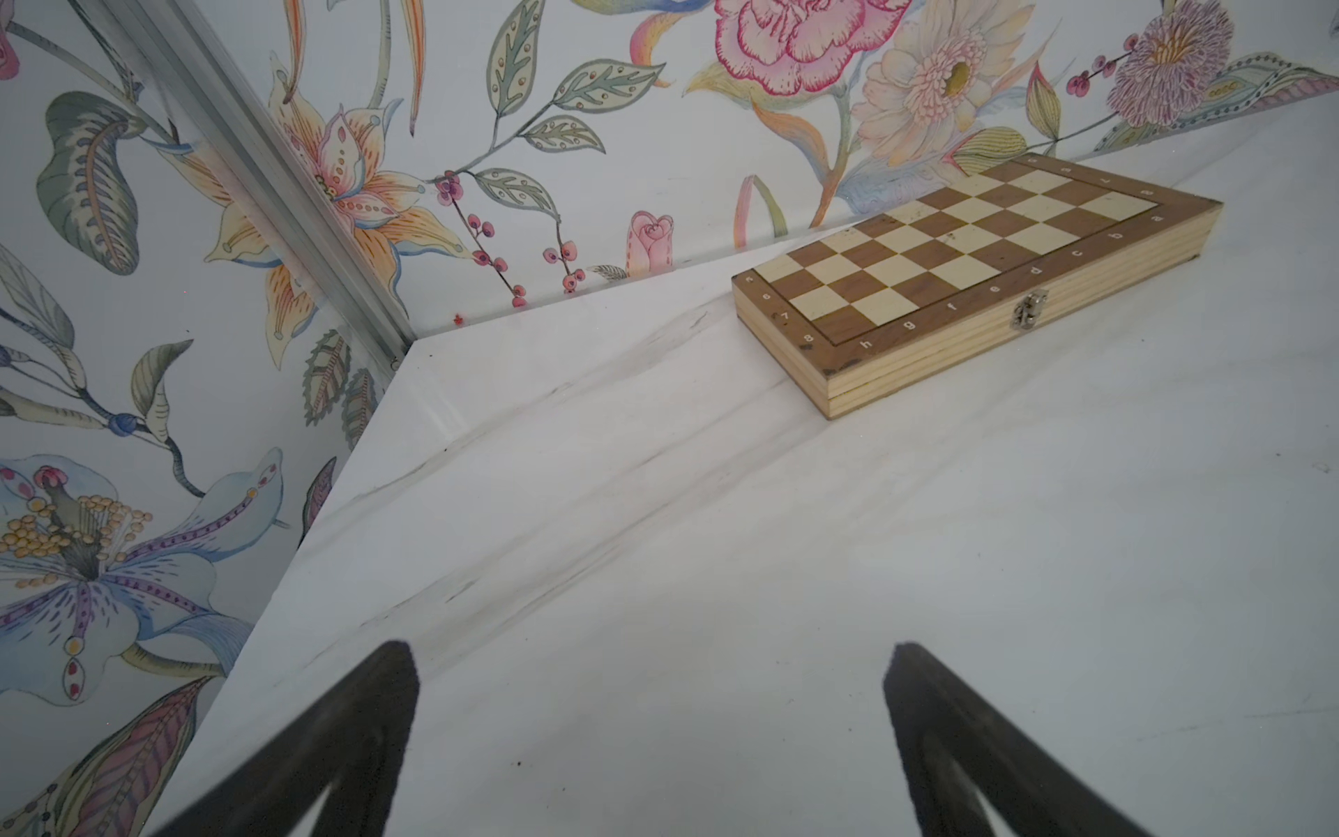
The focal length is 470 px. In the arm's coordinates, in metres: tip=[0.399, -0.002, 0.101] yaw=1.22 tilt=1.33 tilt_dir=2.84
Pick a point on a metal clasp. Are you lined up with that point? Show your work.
Metal clasp: at (1029, 311)
Going straight down, the gripper lands at: (729, 793)
Offset right in the image ≈ 0.185 m
Offset up in the image ≈ 0.179 m
Image right, in the arm's axes = (cos(yaw), sin(yaw)) = (cos(1.22), sin(1.22)) = (0.344, 0.939)
Image up, in the arm's axes = (-sin(yaw), cos(yaw)) = (-0.939, 0.344)
Move = offset right × image right + offset up × image up = 0.185 × (0.344, 0.939) + 0.179 × (-0.939, 0.344) = (-0.104, 0.235) m
New position = tip + move = (0.399, -0.002) + (-0.104, 0.235) = (0.295, 0.233) m
Length of the move = √((-0.104)² + 0.235²) = 0.257 m
Lined up (within 0.02 m)? 0.257 ≥ 0.02, so no
